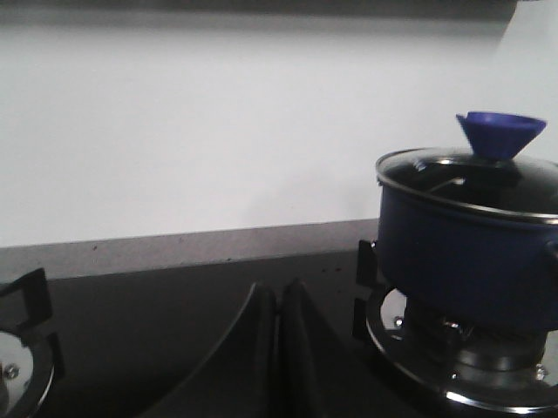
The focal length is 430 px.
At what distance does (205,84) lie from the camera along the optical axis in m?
0.510

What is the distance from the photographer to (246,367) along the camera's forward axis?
74mm

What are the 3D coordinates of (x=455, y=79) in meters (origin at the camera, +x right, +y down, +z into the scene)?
(0.239, -0.152, 0.588)

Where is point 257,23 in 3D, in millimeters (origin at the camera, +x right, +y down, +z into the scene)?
(-26, -196, 505)

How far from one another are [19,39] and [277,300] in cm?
46.7

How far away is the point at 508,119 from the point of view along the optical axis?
1.097 feet

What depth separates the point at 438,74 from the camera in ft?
1.903

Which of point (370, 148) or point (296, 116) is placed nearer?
point (296, 116)

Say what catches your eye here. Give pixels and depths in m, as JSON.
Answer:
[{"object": "blue cone knob", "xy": [499, 134], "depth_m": 0.296}, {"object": "pot", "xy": [466, 252], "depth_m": 0.274}]

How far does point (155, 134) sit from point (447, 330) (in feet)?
1.233

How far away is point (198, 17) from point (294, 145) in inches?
7.49

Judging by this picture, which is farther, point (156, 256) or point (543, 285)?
point (156, 256)

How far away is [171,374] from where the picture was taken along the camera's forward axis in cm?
33.2

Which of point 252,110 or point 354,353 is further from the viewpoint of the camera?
point 252,110

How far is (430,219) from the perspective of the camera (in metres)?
0.284

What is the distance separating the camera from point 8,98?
463 mm

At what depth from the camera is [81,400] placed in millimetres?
307

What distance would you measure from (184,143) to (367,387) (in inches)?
19.01
